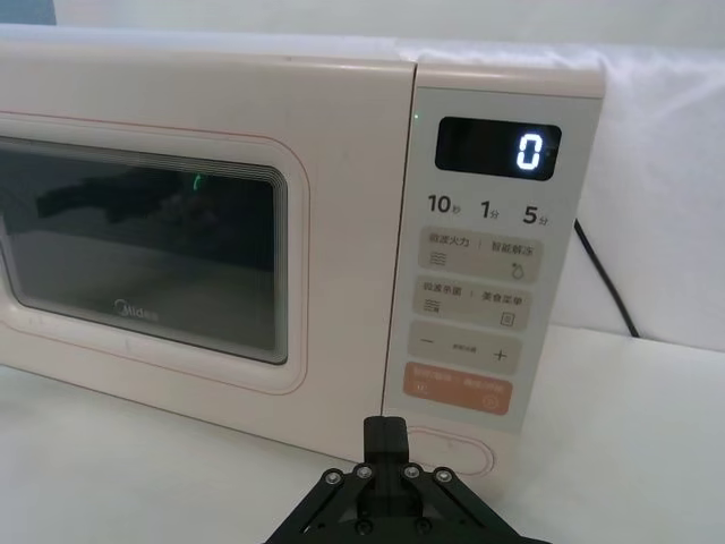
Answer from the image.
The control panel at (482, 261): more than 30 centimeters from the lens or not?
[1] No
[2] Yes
1
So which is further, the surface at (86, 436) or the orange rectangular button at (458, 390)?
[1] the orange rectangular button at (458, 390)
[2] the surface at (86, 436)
2
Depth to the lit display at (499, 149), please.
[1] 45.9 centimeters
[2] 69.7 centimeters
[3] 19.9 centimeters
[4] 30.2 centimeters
3
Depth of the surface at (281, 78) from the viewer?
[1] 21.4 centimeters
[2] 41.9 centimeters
1
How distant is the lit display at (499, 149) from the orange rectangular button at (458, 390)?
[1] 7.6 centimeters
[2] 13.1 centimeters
2
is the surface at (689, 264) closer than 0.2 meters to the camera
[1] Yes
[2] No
2
